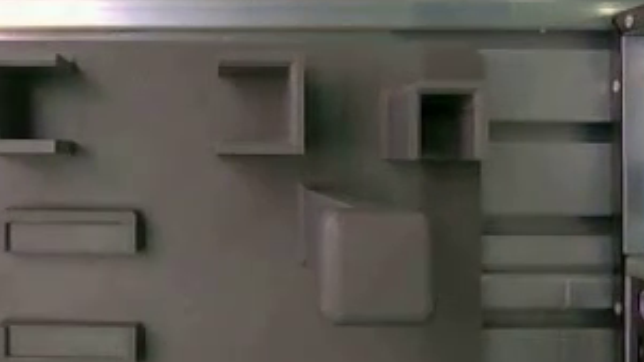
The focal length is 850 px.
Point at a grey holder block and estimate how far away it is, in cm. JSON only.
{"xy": [364, 251], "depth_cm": 21.7}
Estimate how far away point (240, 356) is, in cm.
35.6
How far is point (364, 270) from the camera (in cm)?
21.7
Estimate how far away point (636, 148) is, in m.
0.350
